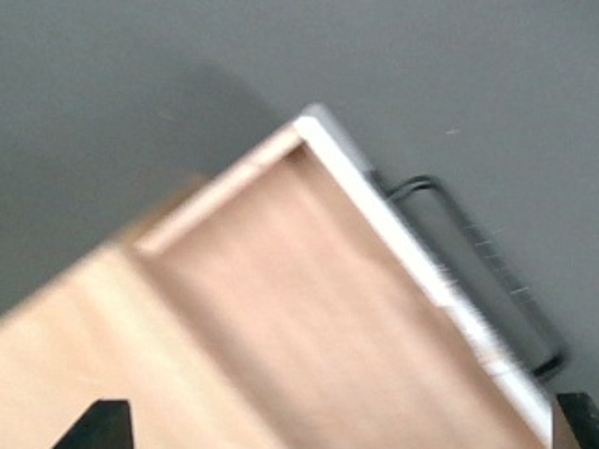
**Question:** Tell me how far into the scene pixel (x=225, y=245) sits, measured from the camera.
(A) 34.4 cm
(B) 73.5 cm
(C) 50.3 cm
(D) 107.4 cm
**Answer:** C

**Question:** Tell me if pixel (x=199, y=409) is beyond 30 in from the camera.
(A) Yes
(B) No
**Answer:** B

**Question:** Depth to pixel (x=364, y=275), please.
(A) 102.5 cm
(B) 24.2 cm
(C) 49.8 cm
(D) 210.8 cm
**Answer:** C

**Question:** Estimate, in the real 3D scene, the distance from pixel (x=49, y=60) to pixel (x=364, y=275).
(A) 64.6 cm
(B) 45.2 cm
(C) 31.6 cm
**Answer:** C

